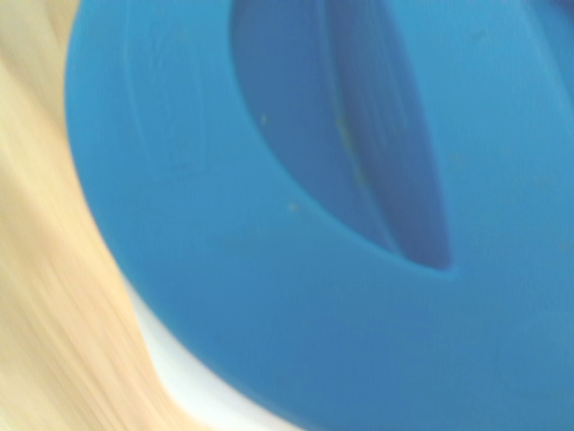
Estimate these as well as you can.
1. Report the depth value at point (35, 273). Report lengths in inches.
17.9 inches
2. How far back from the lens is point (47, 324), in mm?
462 millimetres
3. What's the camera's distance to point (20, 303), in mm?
454 millimetres
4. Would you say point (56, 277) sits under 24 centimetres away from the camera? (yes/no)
No
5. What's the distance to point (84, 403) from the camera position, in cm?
46.8 centimetres
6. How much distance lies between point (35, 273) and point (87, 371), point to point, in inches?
3.8 inches
